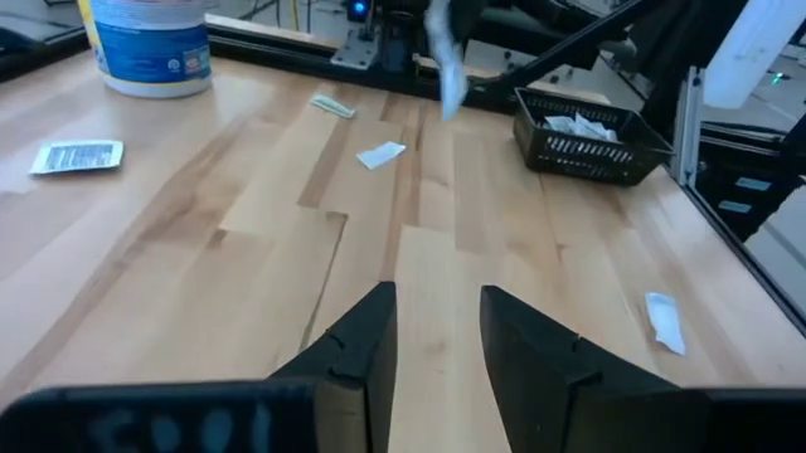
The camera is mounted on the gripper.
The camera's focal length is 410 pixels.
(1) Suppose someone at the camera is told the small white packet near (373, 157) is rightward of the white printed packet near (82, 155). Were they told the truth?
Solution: yes
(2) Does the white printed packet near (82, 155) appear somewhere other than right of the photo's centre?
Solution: yes
